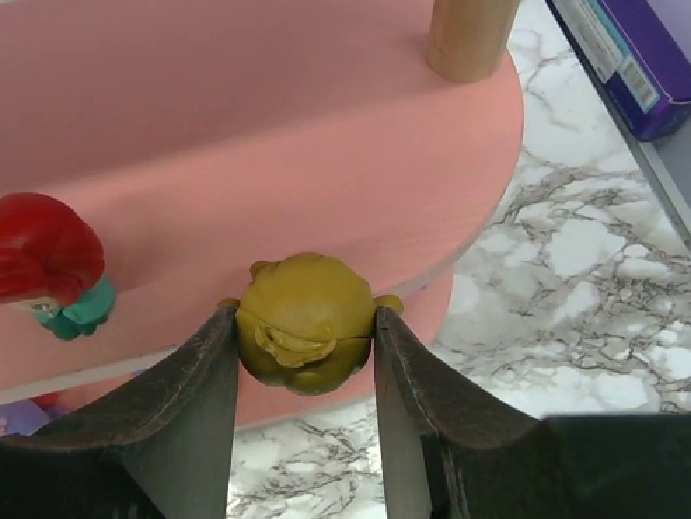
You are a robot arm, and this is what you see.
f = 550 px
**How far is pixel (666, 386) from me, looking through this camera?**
Relative to the camera, pixel (666, 386) sits at a depth of 36.0 centimeters.

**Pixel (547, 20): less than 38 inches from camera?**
Yes.

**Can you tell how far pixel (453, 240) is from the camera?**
Pixel (453, 240) has a depth from the camera of 18.9 centimeters.

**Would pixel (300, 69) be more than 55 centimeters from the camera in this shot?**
No.

